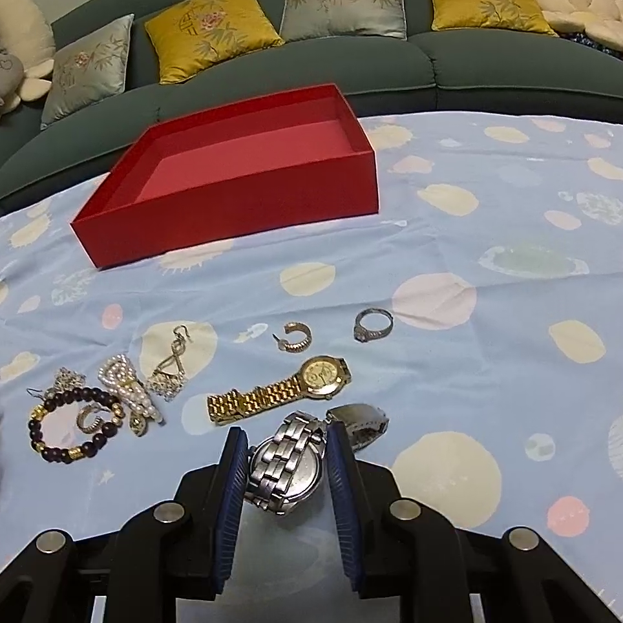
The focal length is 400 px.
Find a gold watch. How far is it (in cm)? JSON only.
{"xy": [322, 378], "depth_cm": 18.8}
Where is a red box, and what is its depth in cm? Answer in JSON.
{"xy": [239, 156], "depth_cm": 41.1}
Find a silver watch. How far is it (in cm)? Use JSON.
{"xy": [285, 468], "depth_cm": 11.9}
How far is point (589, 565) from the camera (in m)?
0.099
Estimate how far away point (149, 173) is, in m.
0.430
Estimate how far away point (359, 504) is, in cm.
8.1
